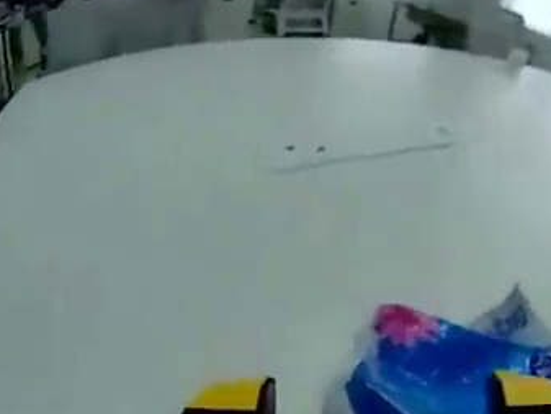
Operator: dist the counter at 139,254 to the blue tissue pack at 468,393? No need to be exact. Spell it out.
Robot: Nine inches.
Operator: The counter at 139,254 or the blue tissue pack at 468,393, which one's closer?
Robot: The blue tissue pack.
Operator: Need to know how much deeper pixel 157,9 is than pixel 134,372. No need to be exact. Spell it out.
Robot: Twenty-three inches.
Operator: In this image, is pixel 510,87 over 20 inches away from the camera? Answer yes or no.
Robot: Yes.
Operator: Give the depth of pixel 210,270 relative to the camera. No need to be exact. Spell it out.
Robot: Nine inches.
